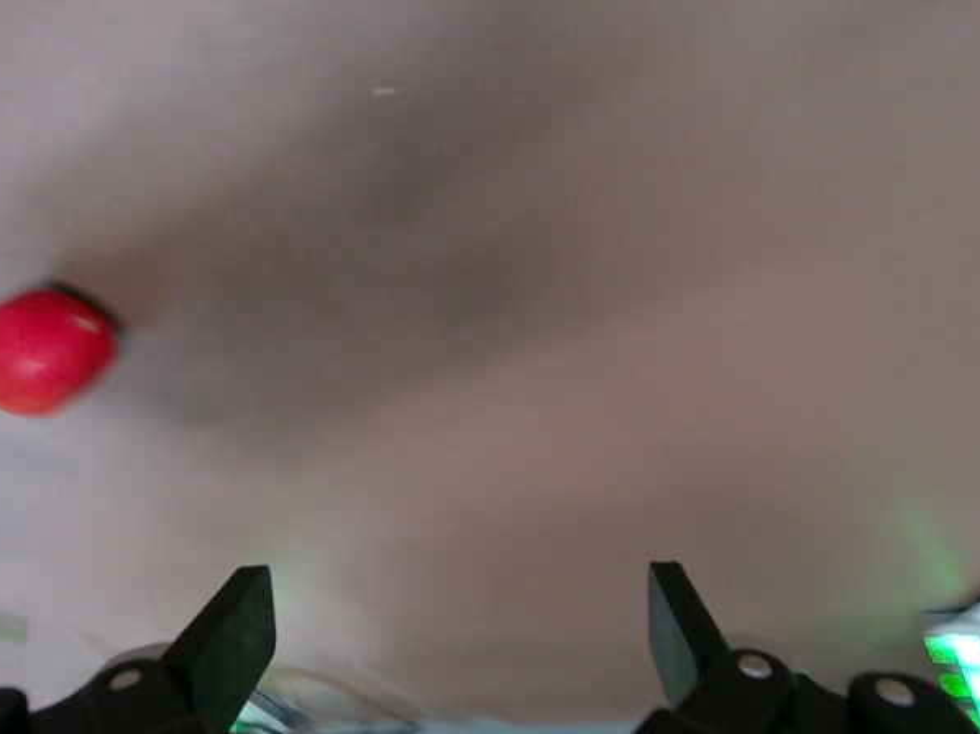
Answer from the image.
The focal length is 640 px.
From fingertips to the red fruit, what's the distance? Measure in centimetres.
=> 33.2 cm.
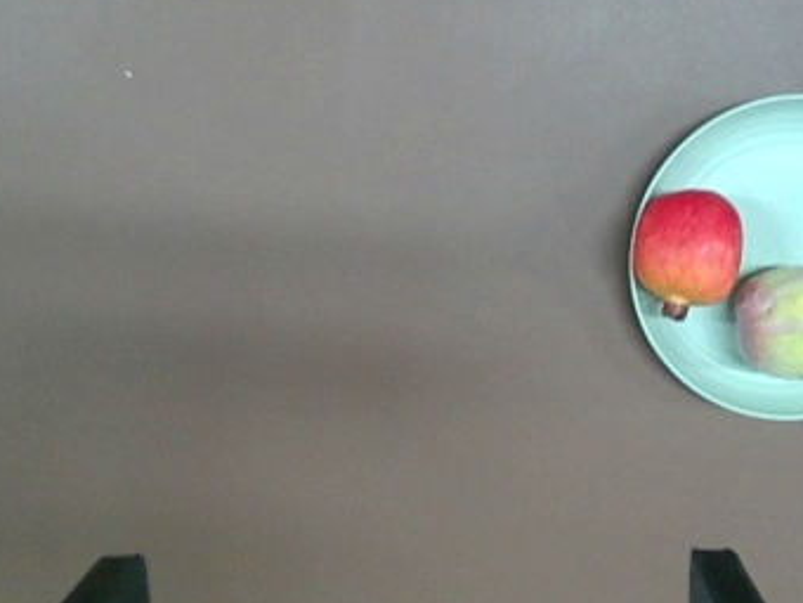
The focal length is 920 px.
From fingertips to the fruit @ [688, 242], what's the distance? Measure in centimetres.
=> 43.6 cm.
